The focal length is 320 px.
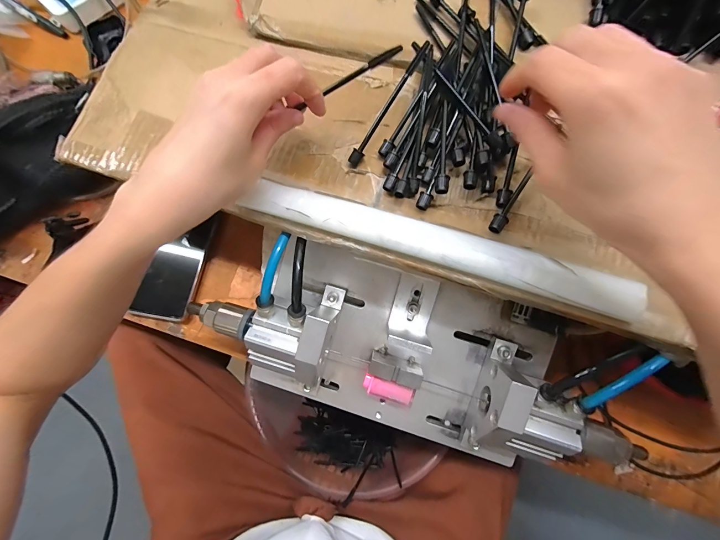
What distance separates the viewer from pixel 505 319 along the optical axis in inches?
12.00

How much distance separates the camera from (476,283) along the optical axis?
0.749 feet

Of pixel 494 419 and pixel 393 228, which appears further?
pixel 494 419

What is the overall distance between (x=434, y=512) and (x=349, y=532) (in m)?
0.121

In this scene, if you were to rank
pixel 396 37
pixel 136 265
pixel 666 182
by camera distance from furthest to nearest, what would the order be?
pixel 396 37 > pixel 136 265 > pixel 666 182

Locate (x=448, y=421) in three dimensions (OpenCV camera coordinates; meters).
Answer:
(0.086, 0.147, 0.310)

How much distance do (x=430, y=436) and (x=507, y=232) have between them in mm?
212

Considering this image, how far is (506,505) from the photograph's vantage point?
44.3cm

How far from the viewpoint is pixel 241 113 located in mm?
177

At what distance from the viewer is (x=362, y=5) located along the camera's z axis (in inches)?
11.20

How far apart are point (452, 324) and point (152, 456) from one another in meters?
0.415

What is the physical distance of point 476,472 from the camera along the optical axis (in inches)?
17.48

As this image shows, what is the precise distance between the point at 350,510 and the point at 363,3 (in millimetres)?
602

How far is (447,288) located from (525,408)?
0.117 metres

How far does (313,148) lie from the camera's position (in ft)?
0.861

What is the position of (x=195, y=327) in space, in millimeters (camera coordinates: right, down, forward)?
(-188, 66, 365)

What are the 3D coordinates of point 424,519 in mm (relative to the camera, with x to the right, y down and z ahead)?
(86, 333, 427)

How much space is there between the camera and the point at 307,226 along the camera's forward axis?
245mm

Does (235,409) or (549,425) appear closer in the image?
(549,425)

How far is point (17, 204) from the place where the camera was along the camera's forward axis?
1.256ft

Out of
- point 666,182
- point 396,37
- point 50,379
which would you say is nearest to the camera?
point 666,182

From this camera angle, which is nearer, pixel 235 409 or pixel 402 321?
pixel 402 321

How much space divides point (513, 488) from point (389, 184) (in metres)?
0.474
